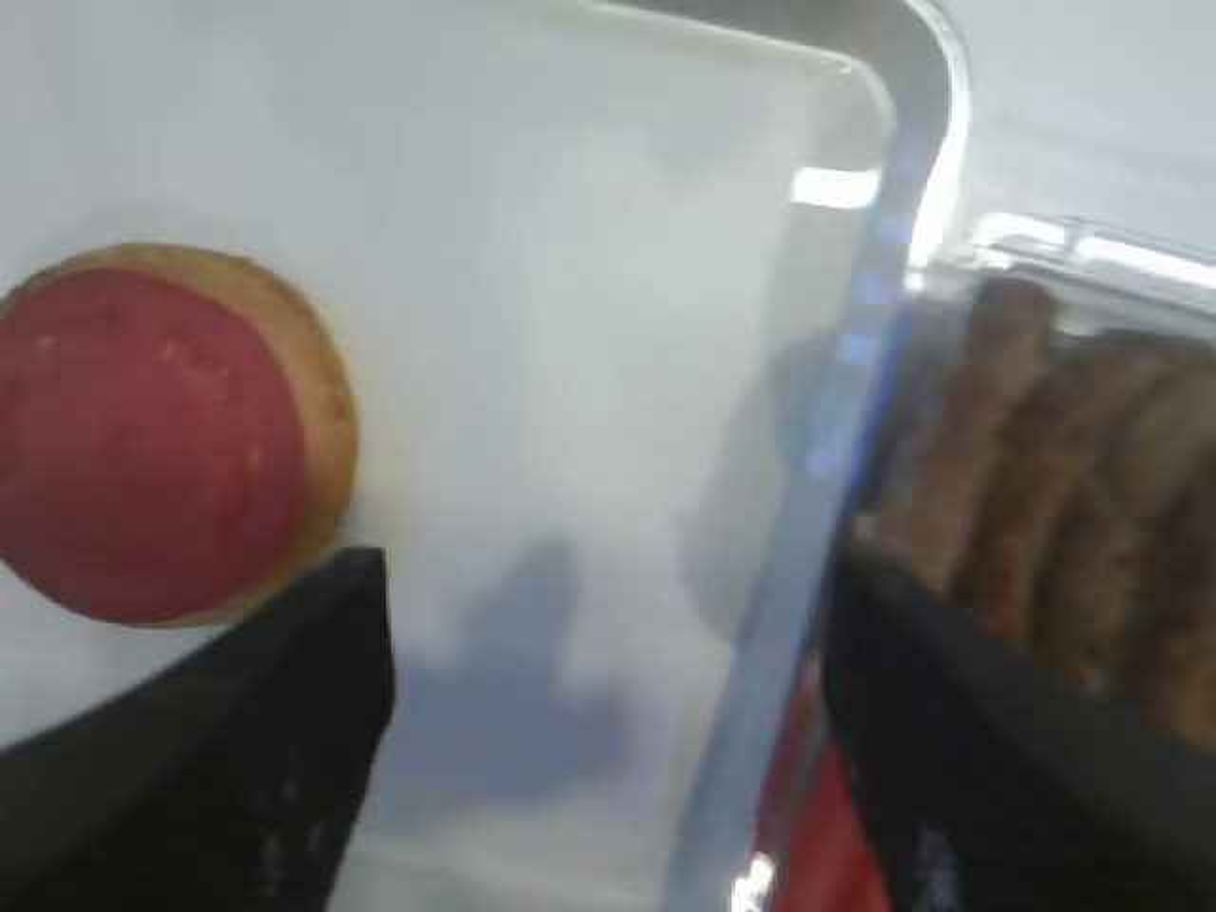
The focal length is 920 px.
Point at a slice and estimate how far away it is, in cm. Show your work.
Location: (137, 436)
Edges: (179, 246), (179, 626)
Span in pixels = 626 - 246 = 380 px
Actual span: about 9.3 cm
Depth = focal length * actual span / span in pixels = 920 * 9.3 / 380 = 22.5 cm
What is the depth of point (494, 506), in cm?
24.7
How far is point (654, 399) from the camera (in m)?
0.243
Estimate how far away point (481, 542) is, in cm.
24.8
